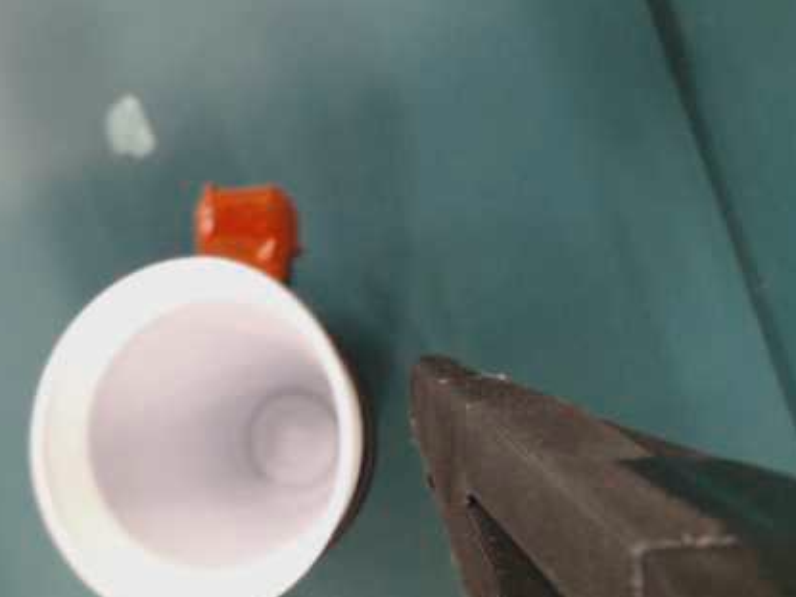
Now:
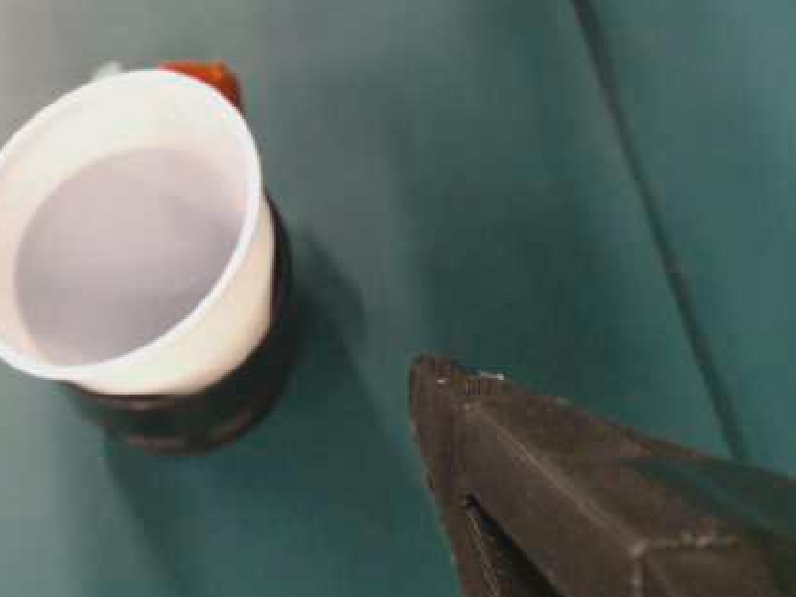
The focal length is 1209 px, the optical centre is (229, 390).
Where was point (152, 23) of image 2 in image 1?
[168, 43]
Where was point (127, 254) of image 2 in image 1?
[197, 380]
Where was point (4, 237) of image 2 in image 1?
[81, 426]
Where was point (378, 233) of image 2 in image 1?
[442, 279]
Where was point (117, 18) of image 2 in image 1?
[128, 38]
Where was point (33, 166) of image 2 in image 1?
[98, 348]
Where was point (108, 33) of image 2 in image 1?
[121, 59]
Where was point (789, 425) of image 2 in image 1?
out of view
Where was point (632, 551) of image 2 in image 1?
on the gripper
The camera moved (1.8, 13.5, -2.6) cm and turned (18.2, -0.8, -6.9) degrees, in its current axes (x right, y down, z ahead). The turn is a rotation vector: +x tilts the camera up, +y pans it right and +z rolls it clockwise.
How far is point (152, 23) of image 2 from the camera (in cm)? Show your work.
In image 1: (168, 43)
Lens distortion: small
Corrected for the turn = (168, 43) rotated by (-18.2, 0.8, 6.9) degrees = (205, 432)
Disparity in y = 432 - 23 = 409 px
Pixels from centre = 432 - 390 = 42 px
Depth = (focal length * move down - pixels from centre * move ahead) / disparity = (1209 * 13.5 - 42 * (-2.6)) / 409 = (16321.5 - (-109.2)) / 409 = 16430.7 / 409 = 40.2 cm
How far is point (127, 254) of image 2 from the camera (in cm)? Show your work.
In image 1: (197, 380)
Lens distortion: small
Corrected for the turn = (197, 380) rotated by (-18.2, 0.8, 6.9) degrees = (190, 772)
Disparity in y = 772 - 254 = 518 px
Pixels from centre = 772 - 390 = 382 px
Depth = (focal length * move down - pixels from centre * move ahead) / disparity = (1209 * 13.5 - 382 * (-2.6)) / 518 = (16321.5 - (-993.2)) / 518 = 17314.7 / 518 = 33.4 cm
